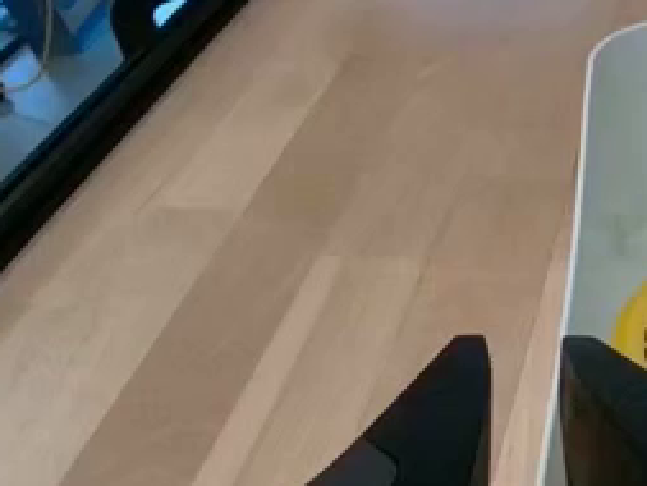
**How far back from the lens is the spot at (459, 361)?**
4 in.

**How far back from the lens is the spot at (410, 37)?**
18 in.

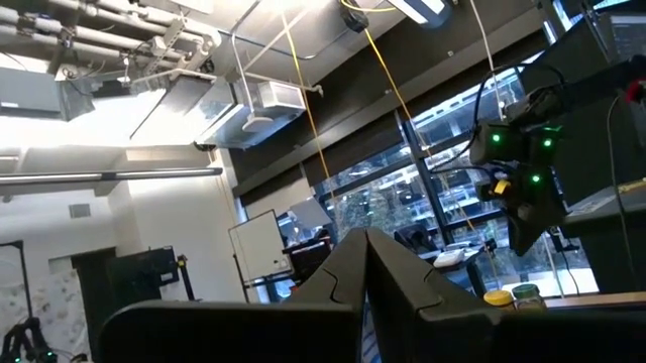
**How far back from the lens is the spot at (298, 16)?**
113 in.

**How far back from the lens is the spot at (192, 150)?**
185 in.

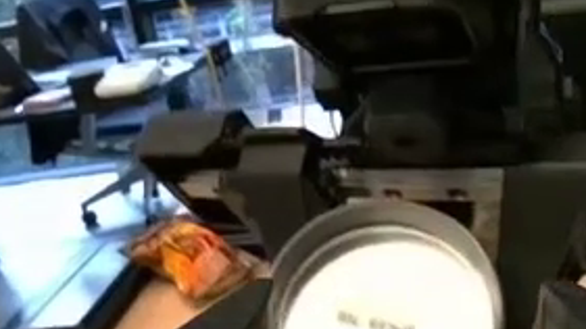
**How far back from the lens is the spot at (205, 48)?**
93 in.

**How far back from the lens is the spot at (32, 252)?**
116 in.

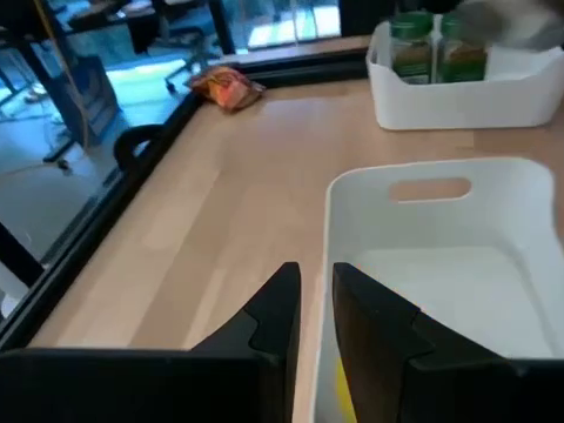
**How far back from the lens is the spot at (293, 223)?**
15 in.

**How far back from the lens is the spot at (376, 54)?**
18 in.

